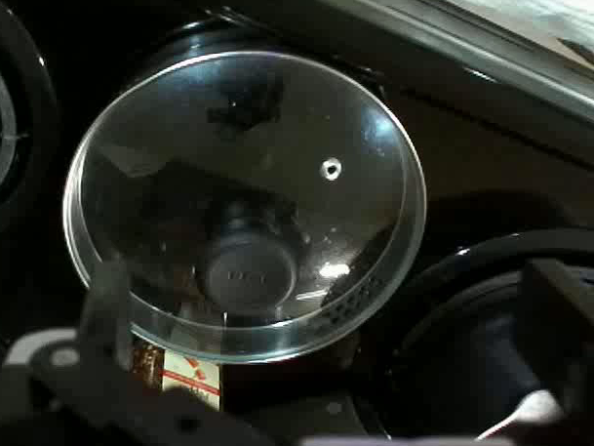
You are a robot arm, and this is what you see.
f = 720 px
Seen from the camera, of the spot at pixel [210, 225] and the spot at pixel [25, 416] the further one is the spot at pixel [210, 225].
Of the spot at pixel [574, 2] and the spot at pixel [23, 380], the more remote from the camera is the spot at pixel [574, 2].
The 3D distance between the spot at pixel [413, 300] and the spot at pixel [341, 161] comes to 12.5 cm.
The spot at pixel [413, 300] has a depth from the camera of 49.4 cm.
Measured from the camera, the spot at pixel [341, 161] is 42.0 cm away.
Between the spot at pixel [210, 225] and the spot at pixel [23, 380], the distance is 26.3 cm.
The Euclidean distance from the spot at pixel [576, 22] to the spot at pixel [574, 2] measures 1.3 cm.
